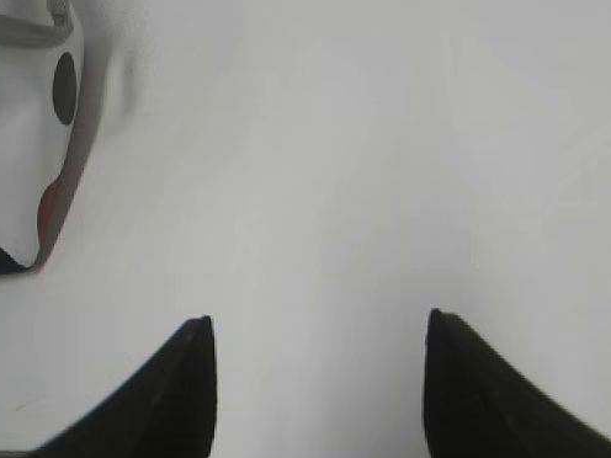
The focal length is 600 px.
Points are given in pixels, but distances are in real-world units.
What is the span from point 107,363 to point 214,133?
0.182 metres

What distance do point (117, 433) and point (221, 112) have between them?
40.4 centimetres

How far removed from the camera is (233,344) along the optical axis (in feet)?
1.203

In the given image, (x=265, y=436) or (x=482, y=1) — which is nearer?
(x=265, y=436)

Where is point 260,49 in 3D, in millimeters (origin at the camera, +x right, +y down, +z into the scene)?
(-37, -146, 497)

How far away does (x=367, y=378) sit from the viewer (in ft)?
1.151

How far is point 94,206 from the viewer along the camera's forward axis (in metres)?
0.425

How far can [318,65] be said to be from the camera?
0.483m

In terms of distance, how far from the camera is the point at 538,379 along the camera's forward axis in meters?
0.344

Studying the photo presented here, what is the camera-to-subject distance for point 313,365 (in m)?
0.357

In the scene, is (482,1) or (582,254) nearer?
(582,254)

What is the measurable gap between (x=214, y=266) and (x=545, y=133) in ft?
0.833

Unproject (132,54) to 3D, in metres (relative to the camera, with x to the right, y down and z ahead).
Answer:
(-0.141, -0.142, 0.501)

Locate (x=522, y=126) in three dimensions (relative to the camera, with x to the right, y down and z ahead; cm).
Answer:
(15.9, -7.5, 44.0)

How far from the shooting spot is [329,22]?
50.9 cm

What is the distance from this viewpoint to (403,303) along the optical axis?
37.3cm

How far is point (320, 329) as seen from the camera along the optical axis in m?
0.368

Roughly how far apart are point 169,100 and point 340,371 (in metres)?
0.252

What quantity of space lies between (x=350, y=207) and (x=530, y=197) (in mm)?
122

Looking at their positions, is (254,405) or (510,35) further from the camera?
(510,35)

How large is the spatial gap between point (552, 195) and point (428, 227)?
89mm
